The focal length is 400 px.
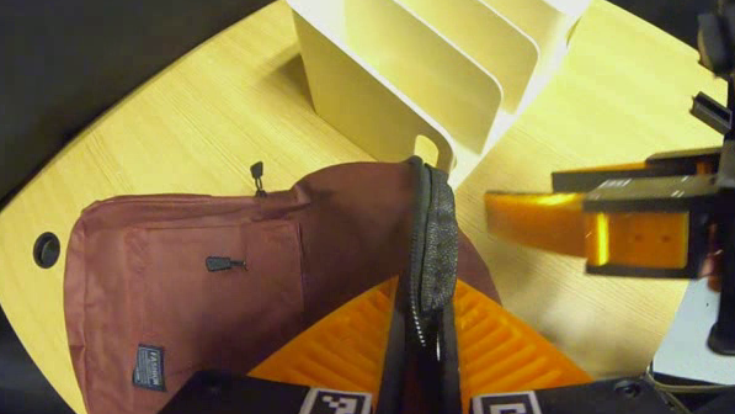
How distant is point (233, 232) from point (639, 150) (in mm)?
508

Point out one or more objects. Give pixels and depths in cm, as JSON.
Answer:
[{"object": "schoolbag", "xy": [184, 285], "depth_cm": 30.1}]

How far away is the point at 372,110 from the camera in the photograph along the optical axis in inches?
14.13

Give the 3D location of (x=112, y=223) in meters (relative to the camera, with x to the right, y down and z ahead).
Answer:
(-0.224, 0.029, 0.297)

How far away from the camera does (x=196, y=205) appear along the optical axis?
0.32m

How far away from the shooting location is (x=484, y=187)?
424 mm

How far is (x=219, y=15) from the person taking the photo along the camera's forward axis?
1.579 ft

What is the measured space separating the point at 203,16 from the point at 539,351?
0.57 m

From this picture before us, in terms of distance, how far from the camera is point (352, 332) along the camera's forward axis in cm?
11.3

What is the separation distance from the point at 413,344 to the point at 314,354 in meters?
0.03

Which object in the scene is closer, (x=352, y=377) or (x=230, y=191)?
(x=352, y=377)

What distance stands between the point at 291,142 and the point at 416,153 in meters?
0.16

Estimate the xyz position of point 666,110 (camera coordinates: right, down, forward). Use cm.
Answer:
(46.8, -15.0, 47.1)

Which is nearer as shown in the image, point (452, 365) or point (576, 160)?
point (452, 365)

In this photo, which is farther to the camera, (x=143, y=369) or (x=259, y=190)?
(x=259, y=190)

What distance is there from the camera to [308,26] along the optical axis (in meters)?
0.32

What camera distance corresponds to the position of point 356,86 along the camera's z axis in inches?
13.62

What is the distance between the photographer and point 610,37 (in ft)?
1.78
